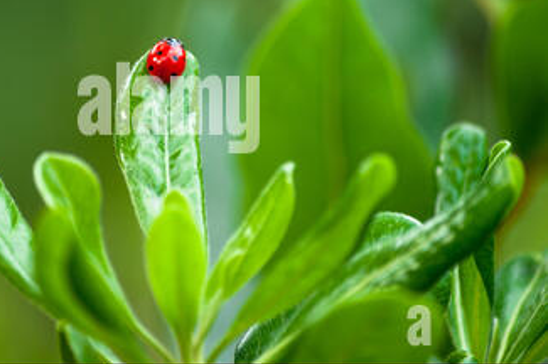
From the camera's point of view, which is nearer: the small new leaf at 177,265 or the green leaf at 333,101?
the small new leaf

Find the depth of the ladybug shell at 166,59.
It's about 21.7 cm away.

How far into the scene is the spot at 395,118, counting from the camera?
27.6 cm or so.

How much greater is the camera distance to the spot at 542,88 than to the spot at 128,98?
Looks like 10.6 cm.

